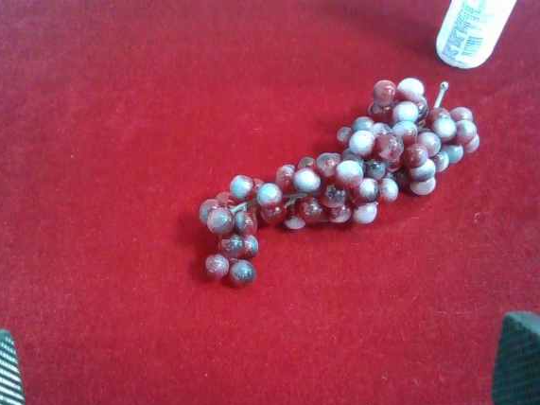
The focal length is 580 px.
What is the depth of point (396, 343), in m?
0.388
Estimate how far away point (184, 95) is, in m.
0.508
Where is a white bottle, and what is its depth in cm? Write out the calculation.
Location: (474, 23)
Edges: (445, 16), (497, 38)
Size in pixels = sqrt((497 - 445)**2 + (38 - 16)**2) = 56 px
Real size ~ 4.9 cm
Depth = focal length * real size / size in pixels = 580 * 4.9 / 56 = 50.8 cm
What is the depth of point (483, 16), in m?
0.493
